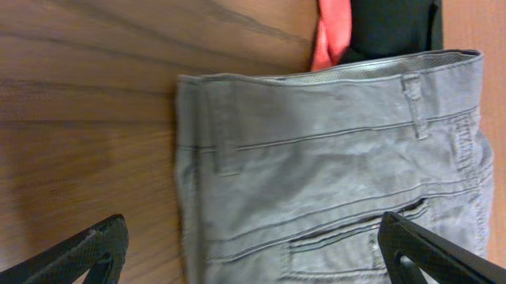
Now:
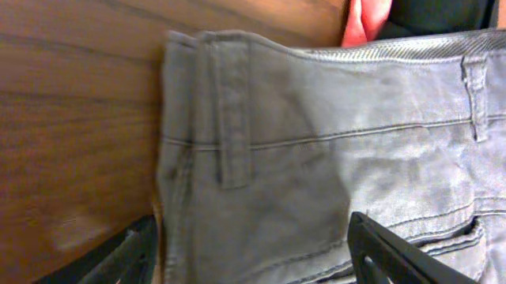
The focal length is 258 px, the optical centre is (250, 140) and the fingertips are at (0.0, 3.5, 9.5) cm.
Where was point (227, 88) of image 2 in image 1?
[219, 111]
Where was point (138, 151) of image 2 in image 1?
[161, 155]
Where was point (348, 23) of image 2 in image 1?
[315, 51]
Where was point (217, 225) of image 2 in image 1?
[217, 204]
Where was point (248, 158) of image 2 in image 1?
[236, 156]
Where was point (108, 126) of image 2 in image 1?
[139, 140]
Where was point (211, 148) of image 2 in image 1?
[210, 150]
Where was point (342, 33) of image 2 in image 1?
[311, 59]
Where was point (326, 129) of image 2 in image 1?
[292, 135]
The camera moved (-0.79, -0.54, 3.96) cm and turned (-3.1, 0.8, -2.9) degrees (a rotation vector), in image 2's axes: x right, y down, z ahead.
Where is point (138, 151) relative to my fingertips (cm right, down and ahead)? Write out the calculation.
In image 1: (161, 155)
Lens distortion: small
Corrected for the turn = (161, 155) rotated by (3.1, -0.8, 2.9) degrees = (157, 136)
Disparity in x = 157 - 138 = 19 px
Pixels from centre = 157 - 250 = -93 px
Depth = (focal length × move right - pixels from centre × move ahead) / disparity = (258 × (-0.79) - (-93) × 3.96) / 19 = (-203.82 - (-368.28)) / 19 = 164.46 / 19 = 8.7 cm
Right of the camera = (x - centre x) × depth / focal length = (138 - 250) × 8.7 / 258 = -3.8 cm
Down from the camera = (y - centre y) × depth / focal length = (151 - 140) × 8.7 / 258 = 0.4 cm
Offset = (right, down, depth) - fingertips = (-3.8, 0.4, 8.7) - (0.0, 3.5, 9.5) = (-3.8, -3.1, -0.8) cm
Would closing now pinch that exact spot? no
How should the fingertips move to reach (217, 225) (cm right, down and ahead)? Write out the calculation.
In image 1: (217, 204)
Lens distortion: small
Corrected for the turn = (217, 204) rotated by (3.1, -0.8, 2.9) degrees = (211, 188)
Disparity in y = 188 - 225 = -37 px
Pixels from centre = 188 - 140 = 48 px
Depth = (focal length × move down - pixels from centre × move ahead) / disparity = (258 × (-0.54) - 48 × 3.96) / (-37) = (-139.32 - 190.08) / (-37) = -329.4 / (-37) = 8.9 cm
Right of the camera = (x - centre x) × depth / focal length = (217 - 250) × 8.9 / 258 = -1.1 cm
Down from the camera = (y - centre y) × depth / focal length = (225 - 140) × 8.9 / 258 = 2.9 cm
Offset = (right, down, depth) - fingertips = (-1.1, 2.9, 8.9) - (0.0, 3.5, 9.5) = (-1.1, -0.6, -0.6) cm
Would closing now pinch that exact spot? yes
